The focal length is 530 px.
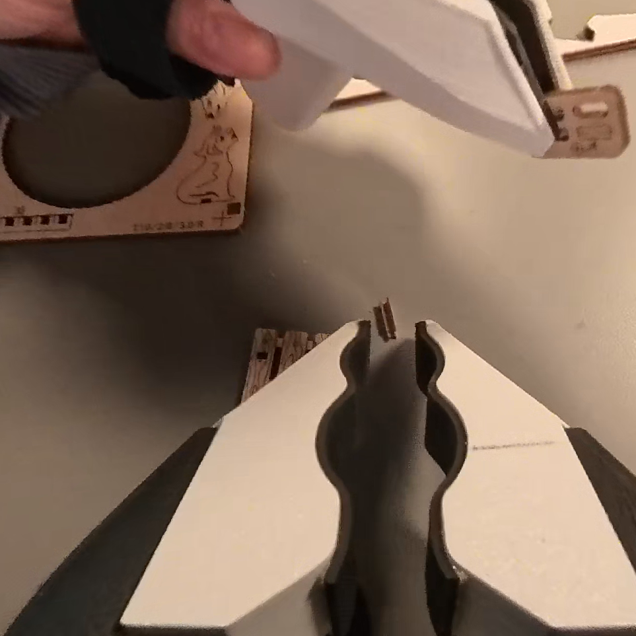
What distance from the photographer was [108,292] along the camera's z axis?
0.183 metres

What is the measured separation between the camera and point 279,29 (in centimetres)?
10.3

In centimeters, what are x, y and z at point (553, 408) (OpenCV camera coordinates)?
(6.6, 2.6, 13.8)

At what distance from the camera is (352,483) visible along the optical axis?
14.1cm

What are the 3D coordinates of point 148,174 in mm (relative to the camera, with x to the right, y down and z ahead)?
(-54, -46, 197)

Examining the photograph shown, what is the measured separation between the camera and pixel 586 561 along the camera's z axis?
0.209 feet

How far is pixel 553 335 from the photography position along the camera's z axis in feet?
0.482

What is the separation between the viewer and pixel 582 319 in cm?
14.7

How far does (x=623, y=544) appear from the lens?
0.214 feet

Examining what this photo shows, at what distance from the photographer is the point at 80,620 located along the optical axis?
0.066 m

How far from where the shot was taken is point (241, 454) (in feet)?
0.298

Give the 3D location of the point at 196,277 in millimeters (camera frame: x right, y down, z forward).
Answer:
(-36, -11, 179)
